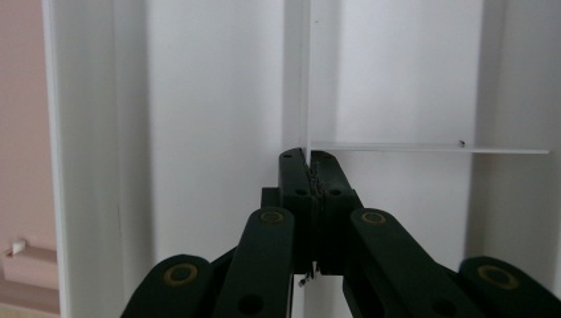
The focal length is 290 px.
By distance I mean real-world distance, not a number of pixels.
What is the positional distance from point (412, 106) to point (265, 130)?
0.089 metres

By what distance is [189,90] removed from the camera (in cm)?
17.7

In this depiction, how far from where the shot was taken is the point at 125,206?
0.184 m

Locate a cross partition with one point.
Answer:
(429, 149)

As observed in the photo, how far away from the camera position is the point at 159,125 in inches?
7.09

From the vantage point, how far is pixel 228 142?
17.9cm

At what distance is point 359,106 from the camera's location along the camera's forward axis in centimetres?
17.1

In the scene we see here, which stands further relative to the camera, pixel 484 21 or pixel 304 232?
pixel 484 21

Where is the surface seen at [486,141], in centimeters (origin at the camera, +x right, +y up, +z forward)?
(12.3, 1.1, 17.0)

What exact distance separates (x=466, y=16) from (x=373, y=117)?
0.253 ft

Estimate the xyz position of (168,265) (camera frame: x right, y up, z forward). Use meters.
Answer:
(-0.023, -0.022, 0.059)

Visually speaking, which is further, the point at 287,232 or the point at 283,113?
the point at 283,113

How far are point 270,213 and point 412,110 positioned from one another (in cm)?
13.1

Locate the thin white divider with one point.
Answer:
(307, 80)

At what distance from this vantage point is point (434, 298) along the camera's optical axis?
0.050 m

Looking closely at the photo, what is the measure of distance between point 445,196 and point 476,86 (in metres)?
0.067

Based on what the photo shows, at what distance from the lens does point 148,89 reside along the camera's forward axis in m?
0.178

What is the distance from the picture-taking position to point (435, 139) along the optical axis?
17.1 cm
